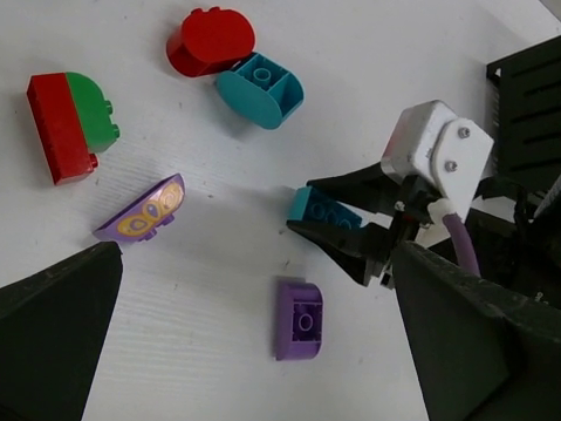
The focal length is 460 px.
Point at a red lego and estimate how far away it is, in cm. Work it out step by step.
Position in the image: (214, 39)
Edges: (167, 48), (253, 33)
Apparent span = √((253 - 167)² + (48 - 33)²) = 87 px
Actual span ≈ 6.8 cm
Distance = focal length × actual span / apparent span = 460 × 6.8 / 87 = 36.0 cm
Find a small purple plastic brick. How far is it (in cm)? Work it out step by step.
Position in the image: (136, 223)
Edges: (135, 201), (156, 230)
Apparent span = √((156 - 135)² + (230 - 201)²) = 36 px
Actual span ≈ 2.3 cm
Distance = focal length × actual span / apparent span = 460 × 2.3 / 36 = 29.4 cm
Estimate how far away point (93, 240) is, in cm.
30.4
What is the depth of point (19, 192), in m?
0.283
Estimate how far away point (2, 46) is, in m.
0.288
